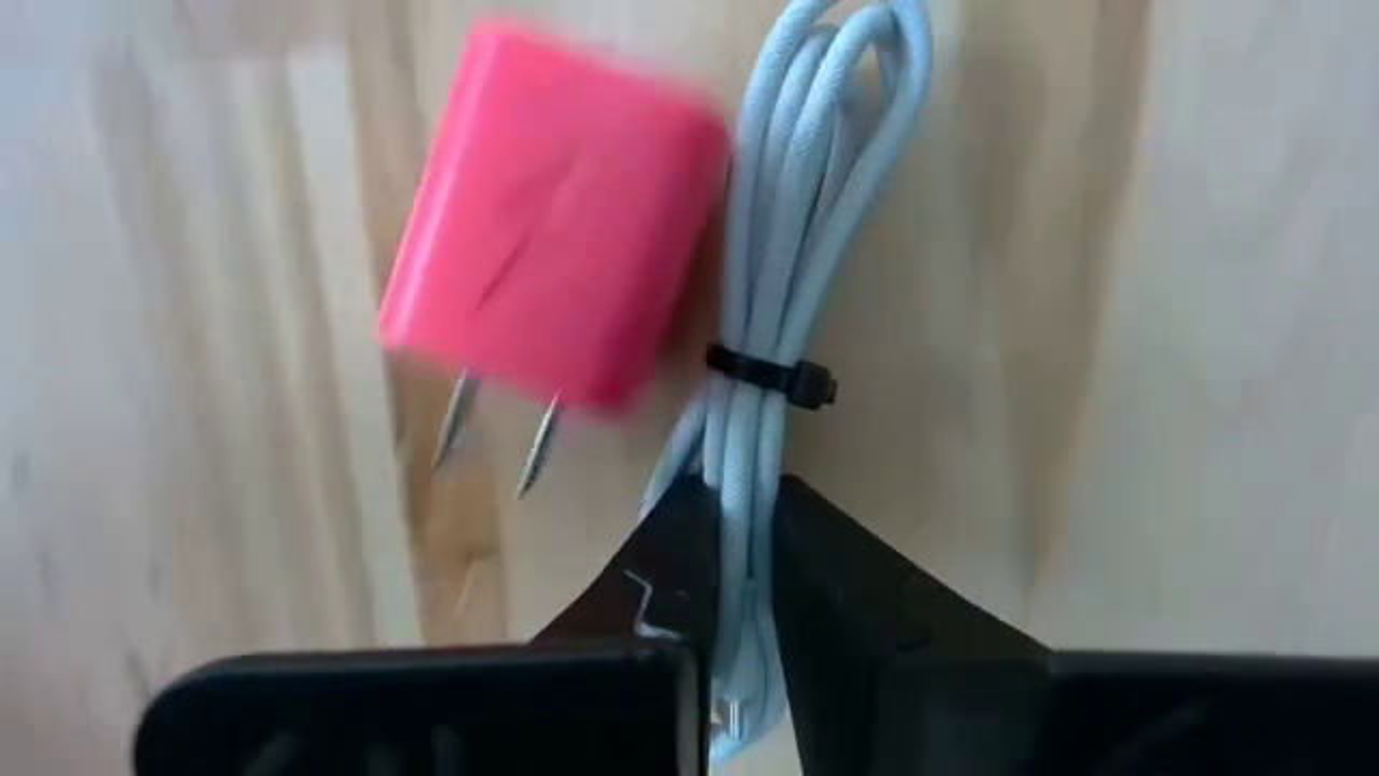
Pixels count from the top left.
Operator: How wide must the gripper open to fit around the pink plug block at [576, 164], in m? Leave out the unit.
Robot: 0.031
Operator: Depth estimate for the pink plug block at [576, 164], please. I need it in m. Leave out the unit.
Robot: 0.075
